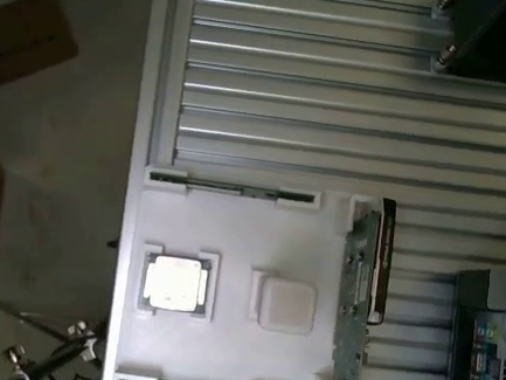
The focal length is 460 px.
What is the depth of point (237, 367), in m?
0.38
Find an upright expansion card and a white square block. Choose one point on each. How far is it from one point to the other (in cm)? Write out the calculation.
Upright expansion card: at (367, 309), depth ~ 31.4 cm
White square block: at (283, 303), depth ~ 24.4 cm
Difference across the image ~ 6.7 cm
Depth difference = 31.4 - 24.4 = 7.0 cm
Total distance = sqrt(difference across the image**2 + depth difference**2) = sqrt(6.7**2 + 7.0**2) = 9.7 cm
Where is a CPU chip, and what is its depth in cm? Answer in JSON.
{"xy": [175, 283], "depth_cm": 37.2}
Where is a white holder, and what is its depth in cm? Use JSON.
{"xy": [238, 244], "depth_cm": 38.7}
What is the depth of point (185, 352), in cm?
38.3
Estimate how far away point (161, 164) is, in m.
0.40
